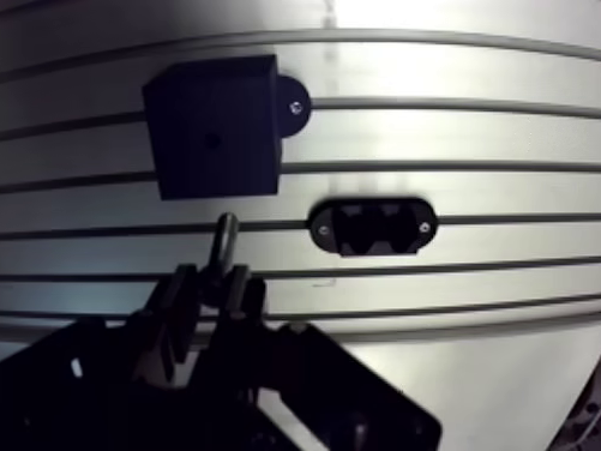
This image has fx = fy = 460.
### For this image, determine the depth of pixel (311, 293).
A: 73 centimetres
B: 41 centimetres
B

### For this image, determine the depth of pixel (527, 365).
A: 23 centimetres
B: 45 centimetres
C: 89 centimetres
B

### For this image, determine the depth of pixel (43, 313).
A: 25 centimetres
B: 130 centimetres
C: 75 centimetres
D: 43 centimetres
D

### For this image, determine the depth of pixel (415, 157).
A: 12 centimetres
B: 58 centimetres
C: 20 centimetres
D: 34 centimetres
D

### For this image, determine the depth of pixel (145, 149).
A: 7 centimetres
B: 34 centimetres
C: 20 centimetres
D: 12 centimetres
B

### For this image, determine the depth of pixel (240, 204).
A: 26 centimetres
B: 36 centimetres
B

